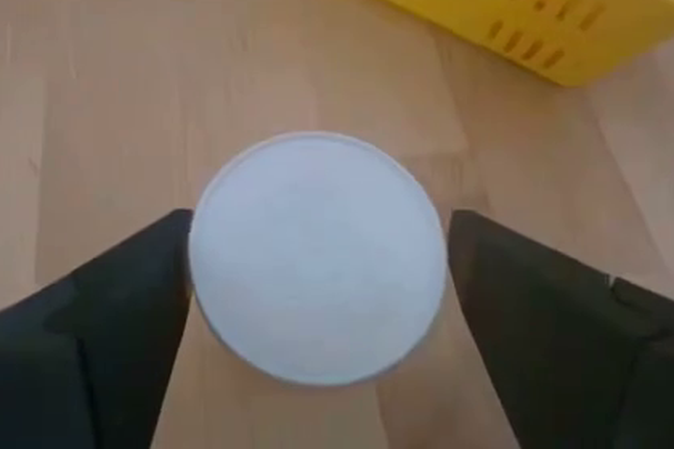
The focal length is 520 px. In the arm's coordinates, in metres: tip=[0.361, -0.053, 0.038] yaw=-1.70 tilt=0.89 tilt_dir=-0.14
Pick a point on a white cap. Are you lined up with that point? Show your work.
White cap: at (316, 250)
Where the gripper would land, going straight down: (320, 247)
Offset right in the image ≈ -0.004 m
Offset up in the image ≈ -0.010 m
Image right, in the arm's axes = (cos(yaw), sin(yaw)) = (cos(-1.70), sin(-1.70)) = (-0.129, -0.992)
Image up, in the arm's axes = (-sin(yaw), cos(yaw)) = (0.992, -0.129)
Move = offset right * image right + offset up * image up = -0.004 * (-0.129, -0.992) + (-0.010) * (0.992, -0.129) = (-0.009, 0.005) m
Target = tip + move = (0.361, -0.053) + (-0.009, 0.005) = (0.352, -0.048) m
Length of the move = sqrt((-0.009)^2 + 0.005^2) = 0.010 m
Lined up (within 0.02 m)? 0.010 < 0.02, so yes
